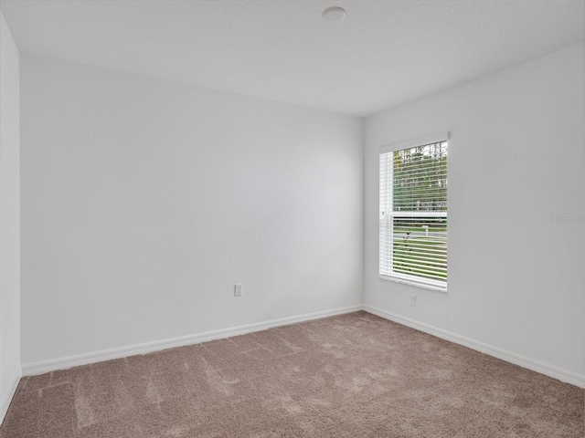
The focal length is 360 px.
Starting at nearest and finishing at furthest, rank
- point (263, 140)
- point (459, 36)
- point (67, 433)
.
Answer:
point (67, 433), point (459, 36), point (263, 140)

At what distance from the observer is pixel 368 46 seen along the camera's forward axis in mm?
2592

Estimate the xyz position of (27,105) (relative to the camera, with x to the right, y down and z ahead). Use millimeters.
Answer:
(-1977, -850, 2713)

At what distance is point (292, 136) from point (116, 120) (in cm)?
173

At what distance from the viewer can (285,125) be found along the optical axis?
391 centimetres

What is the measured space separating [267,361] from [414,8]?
8.87ft

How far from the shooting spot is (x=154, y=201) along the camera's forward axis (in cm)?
320

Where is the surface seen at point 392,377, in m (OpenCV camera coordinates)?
(0.74, 1.17, 2.67)

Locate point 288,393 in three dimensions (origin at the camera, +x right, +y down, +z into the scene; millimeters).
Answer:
(-28, 1173, 2434)

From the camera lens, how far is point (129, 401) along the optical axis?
2.34 metres

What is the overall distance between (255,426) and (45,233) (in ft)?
6.93

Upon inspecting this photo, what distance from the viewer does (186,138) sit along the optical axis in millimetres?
3332

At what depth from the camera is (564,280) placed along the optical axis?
2637mm

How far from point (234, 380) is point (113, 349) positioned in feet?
3.73

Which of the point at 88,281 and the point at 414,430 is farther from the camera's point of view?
the point at 88,281

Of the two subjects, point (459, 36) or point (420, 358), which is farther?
point (420, 358)

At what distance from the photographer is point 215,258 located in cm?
350

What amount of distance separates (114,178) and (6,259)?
99 cm

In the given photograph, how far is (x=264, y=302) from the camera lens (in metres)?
3.79

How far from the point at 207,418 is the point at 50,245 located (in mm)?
1789

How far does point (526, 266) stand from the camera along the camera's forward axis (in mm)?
2857

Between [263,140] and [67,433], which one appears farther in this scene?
[263,140]

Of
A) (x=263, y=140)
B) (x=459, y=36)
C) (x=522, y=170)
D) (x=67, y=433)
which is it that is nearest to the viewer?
(x=67, y=433)
